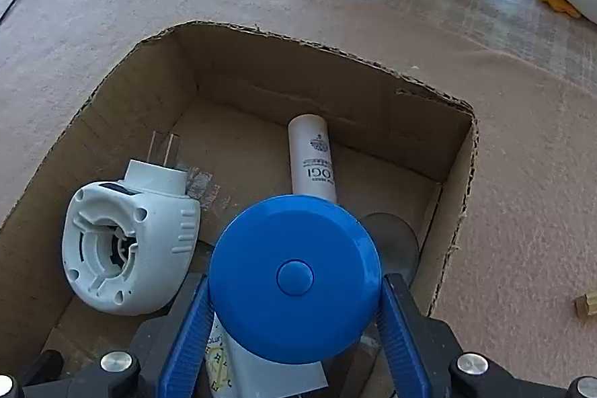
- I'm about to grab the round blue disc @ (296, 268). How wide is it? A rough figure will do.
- 0.05 m
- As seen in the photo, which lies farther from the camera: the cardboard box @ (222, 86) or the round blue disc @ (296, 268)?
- the cardboard box
